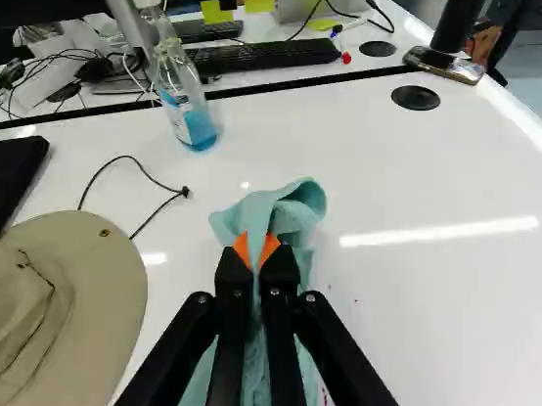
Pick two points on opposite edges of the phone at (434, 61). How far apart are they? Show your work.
Real size ≈ 16.3 cm
Edge pixels: (406, 53), (481, 76)
Apparent size = √((481 − 406)² + (76 − 53)²) = 78 px
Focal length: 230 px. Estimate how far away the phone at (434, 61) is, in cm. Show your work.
Depth = focal length × real size / apparent size = 230 × 16.3 / 78 = 48.1 cm
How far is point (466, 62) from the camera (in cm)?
51.6
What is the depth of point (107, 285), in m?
0.28
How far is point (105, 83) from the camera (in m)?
0.60
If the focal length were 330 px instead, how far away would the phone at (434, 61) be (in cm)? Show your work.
Depth = focal length × real size / apparent size = 330 × 16.3 / 78 = 69.0 cm
